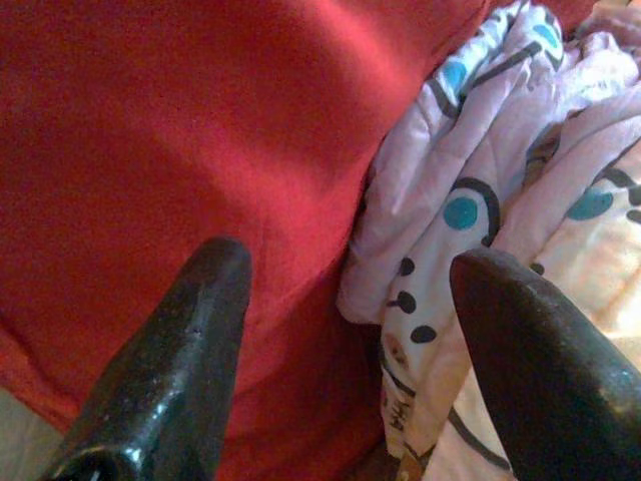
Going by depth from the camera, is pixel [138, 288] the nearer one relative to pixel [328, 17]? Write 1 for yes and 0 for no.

0

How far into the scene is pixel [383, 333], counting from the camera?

about 375mm

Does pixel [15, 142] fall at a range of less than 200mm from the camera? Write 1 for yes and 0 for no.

1

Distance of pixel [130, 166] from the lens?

about 126mm

